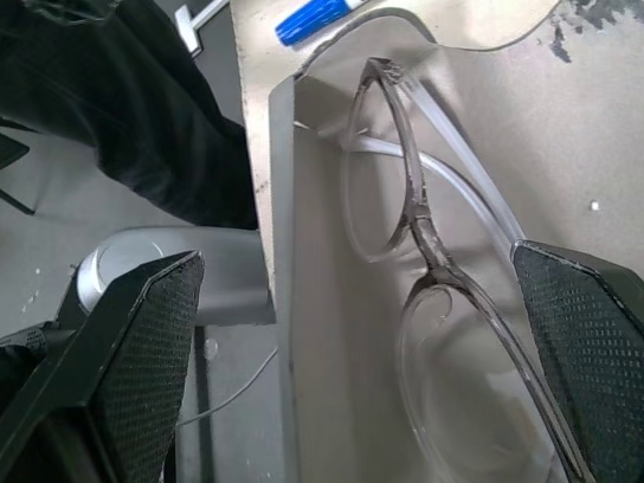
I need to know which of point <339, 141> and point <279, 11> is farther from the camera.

point <279, 11>

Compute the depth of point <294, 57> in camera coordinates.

about 20.0 cm

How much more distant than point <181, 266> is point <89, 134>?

about 56.5 cm

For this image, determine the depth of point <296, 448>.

about 10.5 cm

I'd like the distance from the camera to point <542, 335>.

about 9.0 cm

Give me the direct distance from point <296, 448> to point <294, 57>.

about 15.8 cm

